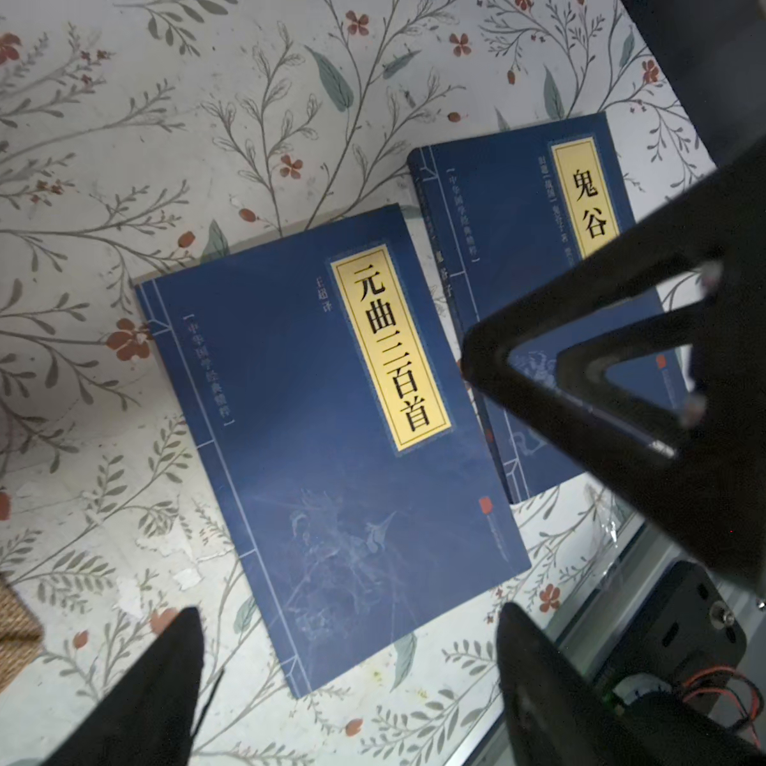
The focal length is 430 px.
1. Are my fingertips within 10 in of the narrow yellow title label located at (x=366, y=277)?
yep
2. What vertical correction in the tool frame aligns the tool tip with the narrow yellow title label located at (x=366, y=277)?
1.4 in up
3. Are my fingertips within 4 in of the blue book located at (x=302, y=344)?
nope
